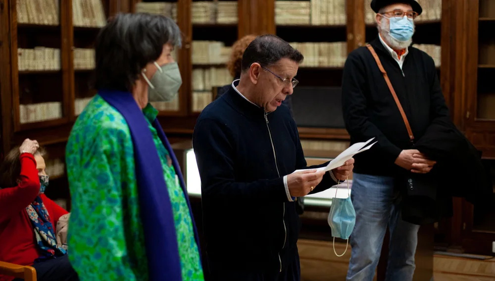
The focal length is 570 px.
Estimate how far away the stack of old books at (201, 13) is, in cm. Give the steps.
Opposite edges: (191, 12), (215, 12)
True size: about 23.2 cm
Size in the image = 215 - 191 = 24 px
Distance = focal length * true size / size in the image = 570 * 23.2 / 24 = 551.0 cm
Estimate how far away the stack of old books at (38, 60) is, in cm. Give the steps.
Opposite edges: (17, 58), (60, 58)
True size: about 34.8 cm
Size in the image = 60 - 17 = 43 px
Distance = focal length * true size / size in the image = 570 * 34.8 / 43 = 461.3 cm
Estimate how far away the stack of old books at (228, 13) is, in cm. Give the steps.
Opposite edges: (226, 1), (226, 23)
True size: about 21.5 cm
Size in the image = 23 - 1 = 22 px
Distance = focal length * true size / size in the image = 570 * 21.5 / 22 = 557.0 cm
